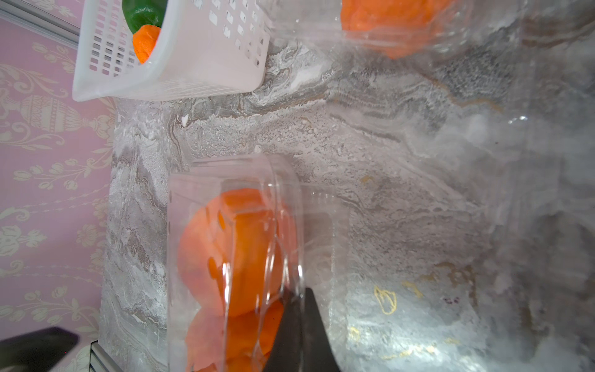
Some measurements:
### Figure out whether the point at x=323, y=70 or the point at x=211, y=164 is nearer the camera.
the point at x=323, y=70

### Could you work out the distance between the point at x=323, y=70 and the point at x=62, y=307?
0.743 m

### What distance separates the point at x=62, y=307 from the camera?
0.487 m

### how far between the point at x=211, y=164 and the point at x=450, y=201
0.250 m

### Which one is deeper in the image, the point at x=107, y=181 or the point at x=498, y=328?
the point at x=107, y=181

### What distance separates the point at x=450, y=201 from the camera?
0.122 m

### Distance between the point at x=462, y=163 and the point at x=498, y=328 please
0.081 m

### Depth of the point at x=462, y=163 from the viewer?
0.120 m

